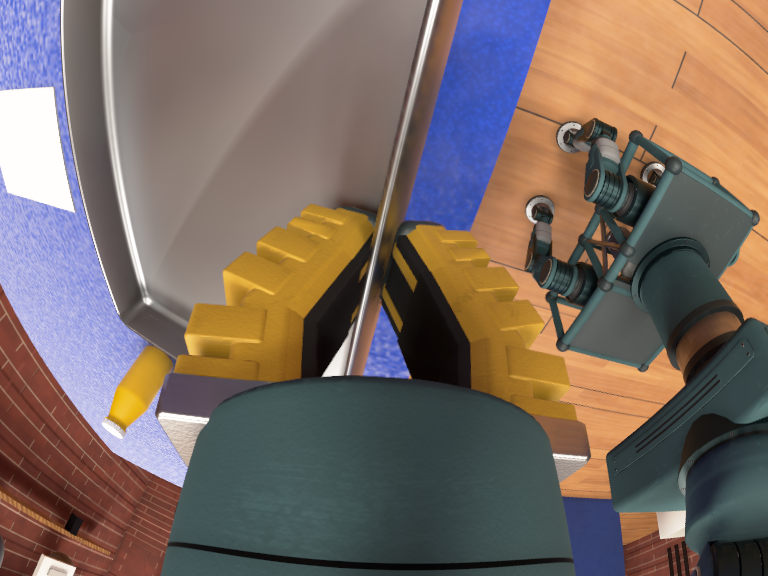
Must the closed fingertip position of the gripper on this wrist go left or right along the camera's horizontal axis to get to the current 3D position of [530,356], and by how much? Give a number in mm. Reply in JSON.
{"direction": "right", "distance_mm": 33}

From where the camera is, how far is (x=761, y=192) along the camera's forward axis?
83.4 centimetres

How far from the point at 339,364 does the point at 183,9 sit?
0.169m

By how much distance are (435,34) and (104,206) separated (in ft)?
0.608

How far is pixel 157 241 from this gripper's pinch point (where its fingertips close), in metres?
0.137

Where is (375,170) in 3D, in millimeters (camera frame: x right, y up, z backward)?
(-3, 37, -113)

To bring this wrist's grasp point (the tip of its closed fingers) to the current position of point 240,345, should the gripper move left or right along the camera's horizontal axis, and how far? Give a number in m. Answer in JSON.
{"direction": "left", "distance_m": 0.026}

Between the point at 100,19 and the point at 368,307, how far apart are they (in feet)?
0.579

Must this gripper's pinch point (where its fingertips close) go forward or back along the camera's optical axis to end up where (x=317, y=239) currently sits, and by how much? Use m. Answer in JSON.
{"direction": "back", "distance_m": 0.022}

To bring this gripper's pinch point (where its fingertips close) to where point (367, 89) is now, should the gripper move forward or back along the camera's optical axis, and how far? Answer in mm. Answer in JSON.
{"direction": "back", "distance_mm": 19}

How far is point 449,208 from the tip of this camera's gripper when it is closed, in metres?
0.252

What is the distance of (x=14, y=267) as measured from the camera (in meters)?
0.580

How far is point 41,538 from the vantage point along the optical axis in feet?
4.782

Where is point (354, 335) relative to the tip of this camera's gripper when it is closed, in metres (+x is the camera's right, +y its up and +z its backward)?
(-0.009, -0.020, -0.004)

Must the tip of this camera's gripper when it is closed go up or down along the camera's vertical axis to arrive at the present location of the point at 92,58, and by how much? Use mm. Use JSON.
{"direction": "up", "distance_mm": 99}

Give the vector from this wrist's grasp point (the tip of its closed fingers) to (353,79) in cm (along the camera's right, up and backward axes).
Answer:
(-0.8, 5.6, 2.0)

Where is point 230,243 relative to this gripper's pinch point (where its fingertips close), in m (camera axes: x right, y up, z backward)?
(-0.067, 0.015, -0.038)

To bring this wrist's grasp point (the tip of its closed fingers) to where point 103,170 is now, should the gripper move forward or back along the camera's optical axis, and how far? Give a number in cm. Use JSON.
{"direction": "forward", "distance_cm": 3.0}

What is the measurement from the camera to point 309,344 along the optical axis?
0.073 meters

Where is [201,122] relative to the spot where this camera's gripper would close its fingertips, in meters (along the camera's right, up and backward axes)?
(-0.070, 0.060, -0.006)
